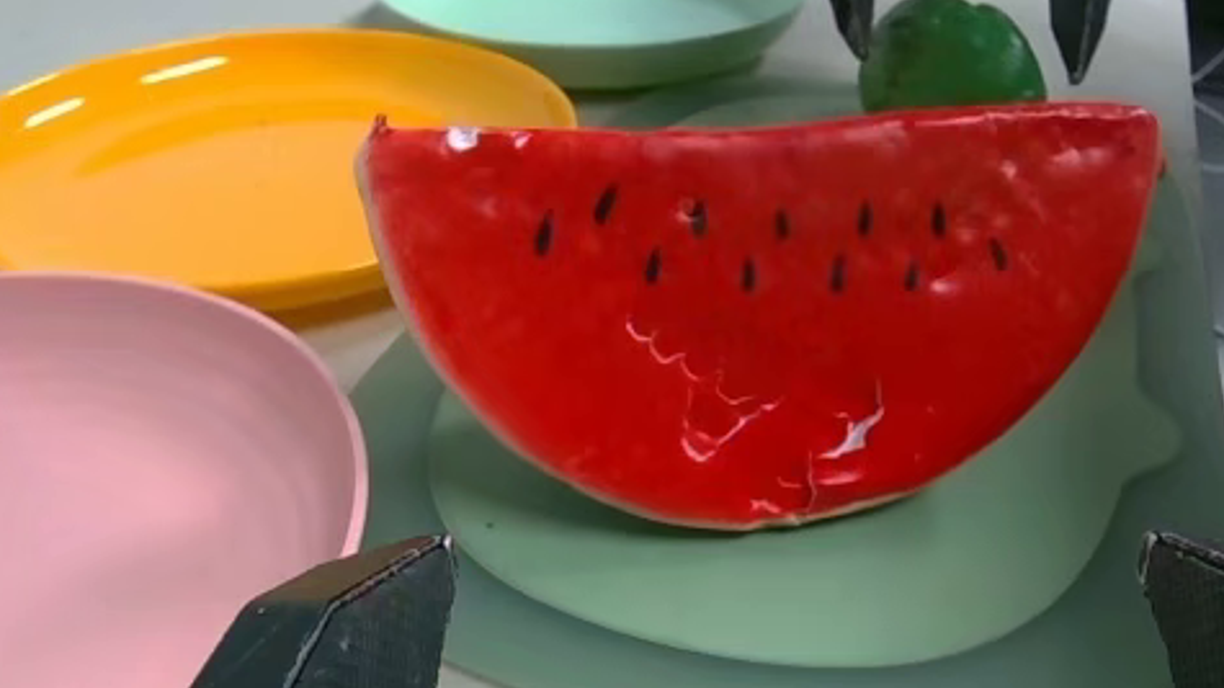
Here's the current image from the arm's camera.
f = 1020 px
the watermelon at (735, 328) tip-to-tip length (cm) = 13
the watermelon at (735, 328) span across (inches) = 3
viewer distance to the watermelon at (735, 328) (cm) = 19
